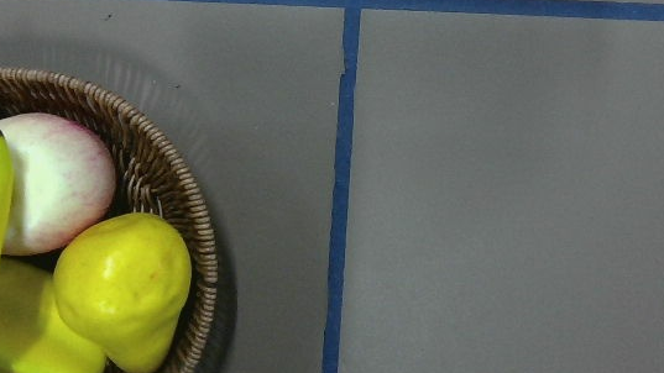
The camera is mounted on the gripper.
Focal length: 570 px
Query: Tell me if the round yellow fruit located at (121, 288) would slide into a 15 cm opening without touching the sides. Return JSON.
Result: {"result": true}
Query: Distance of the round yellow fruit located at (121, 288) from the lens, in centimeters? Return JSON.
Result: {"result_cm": 28.6}
